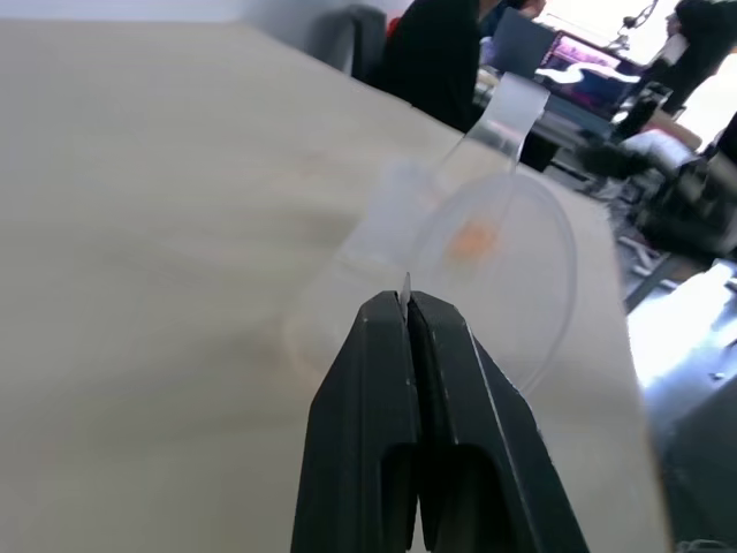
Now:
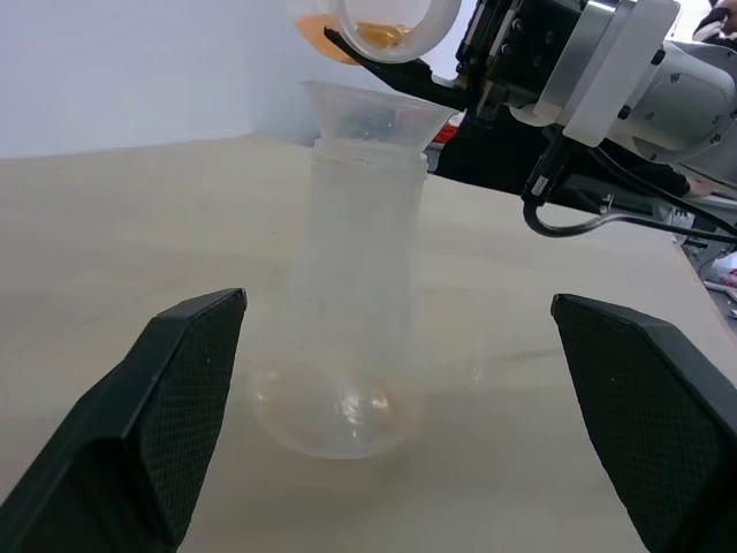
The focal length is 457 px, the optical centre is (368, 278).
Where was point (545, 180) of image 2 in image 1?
moved
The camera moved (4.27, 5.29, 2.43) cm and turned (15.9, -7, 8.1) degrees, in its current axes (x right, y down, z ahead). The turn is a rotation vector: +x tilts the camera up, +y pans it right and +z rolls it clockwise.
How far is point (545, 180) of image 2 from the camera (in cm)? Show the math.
In image 1: it moved, so can't triangulate
Depth ≈ 20.0 cm
